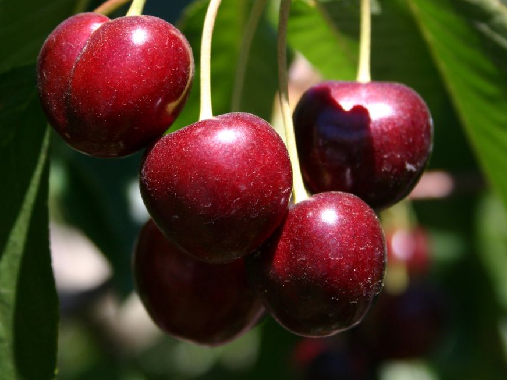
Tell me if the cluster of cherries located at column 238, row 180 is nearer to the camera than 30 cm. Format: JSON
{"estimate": true}
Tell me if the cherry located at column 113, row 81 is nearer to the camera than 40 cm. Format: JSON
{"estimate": true}
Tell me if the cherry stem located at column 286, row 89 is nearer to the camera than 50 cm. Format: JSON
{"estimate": true}
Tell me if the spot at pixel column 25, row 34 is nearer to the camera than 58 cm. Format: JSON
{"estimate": true}
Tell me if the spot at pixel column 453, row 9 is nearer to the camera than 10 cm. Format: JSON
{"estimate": false}
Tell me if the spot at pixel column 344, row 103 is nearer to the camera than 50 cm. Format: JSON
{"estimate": true}
